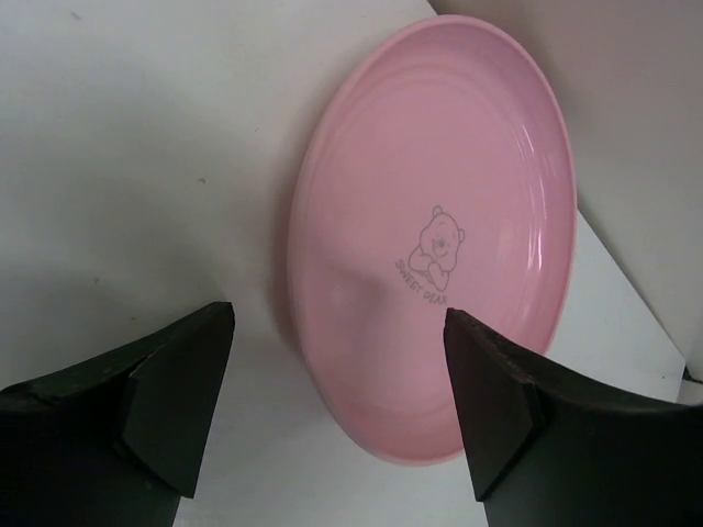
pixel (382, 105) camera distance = 7.3 inches
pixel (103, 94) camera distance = 4.8 inches
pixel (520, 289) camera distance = 10.3 inches
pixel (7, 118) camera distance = 4.3 inches
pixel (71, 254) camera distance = 4.8 inches
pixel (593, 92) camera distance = 9.0 inches
